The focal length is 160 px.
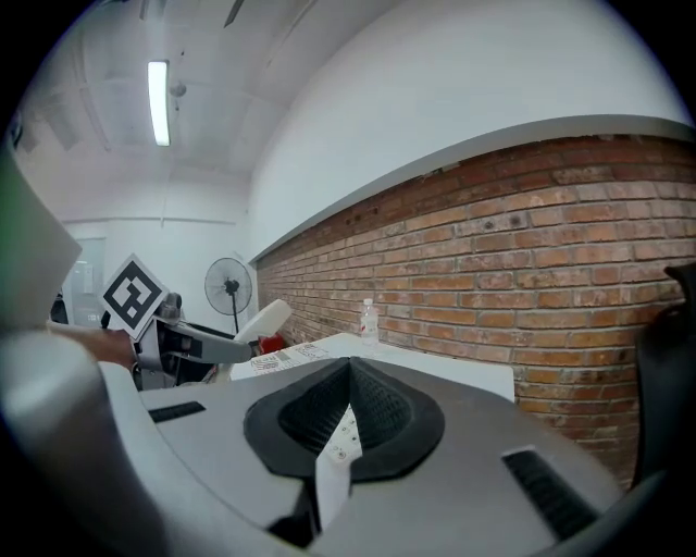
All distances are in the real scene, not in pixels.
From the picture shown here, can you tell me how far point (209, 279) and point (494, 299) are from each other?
2.67 metres

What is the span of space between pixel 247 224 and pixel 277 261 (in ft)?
4.96

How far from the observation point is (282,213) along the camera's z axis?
4.146ft

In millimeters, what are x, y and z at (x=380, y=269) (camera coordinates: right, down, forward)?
(141, -39, 746)

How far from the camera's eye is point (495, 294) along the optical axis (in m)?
0.41

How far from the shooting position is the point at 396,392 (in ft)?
0.22

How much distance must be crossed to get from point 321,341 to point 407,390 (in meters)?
0.82

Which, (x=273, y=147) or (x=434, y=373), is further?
(x=273, y=147)

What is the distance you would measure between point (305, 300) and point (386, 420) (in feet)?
4.21

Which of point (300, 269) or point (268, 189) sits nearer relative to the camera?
point (300, 269)

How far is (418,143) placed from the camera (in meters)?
0.43

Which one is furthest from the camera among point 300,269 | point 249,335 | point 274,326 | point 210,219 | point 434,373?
point 210,219

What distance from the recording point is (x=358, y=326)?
85.4 cm

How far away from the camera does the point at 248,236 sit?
2.49 meters

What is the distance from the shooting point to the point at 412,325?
630mm

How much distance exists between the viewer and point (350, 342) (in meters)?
0.79

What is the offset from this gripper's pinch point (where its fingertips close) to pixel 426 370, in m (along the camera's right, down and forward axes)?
(0.260, 0.249, 0.360)

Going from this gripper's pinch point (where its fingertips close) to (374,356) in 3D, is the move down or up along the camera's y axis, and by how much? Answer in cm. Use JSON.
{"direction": "down", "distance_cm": 25.0}

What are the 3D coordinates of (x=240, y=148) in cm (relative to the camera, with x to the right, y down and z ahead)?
(-173.9, -207.6, 194.7)

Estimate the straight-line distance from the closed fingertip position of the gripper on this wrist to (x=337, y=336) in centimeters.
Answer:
81.2

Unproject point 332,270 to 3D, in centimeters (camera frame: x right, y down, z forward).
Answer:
(-10.6, -4.6, 101.2)

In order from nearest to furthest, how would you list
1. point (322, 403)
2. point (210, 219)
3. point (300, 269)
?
point (322, 403)
point (300, 269)
point (210, 219)

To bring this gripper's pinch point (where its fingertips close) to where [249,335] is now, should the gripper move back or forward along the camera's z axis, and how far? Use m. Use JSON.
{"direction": "forward", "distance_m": 0.092}

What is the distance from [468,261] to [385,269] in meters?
0.34

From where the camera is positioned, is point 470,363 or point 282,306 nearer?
point 282,306

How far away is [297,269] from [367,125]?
1.14 metres

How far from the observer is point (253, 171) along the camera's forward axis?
2519 mm
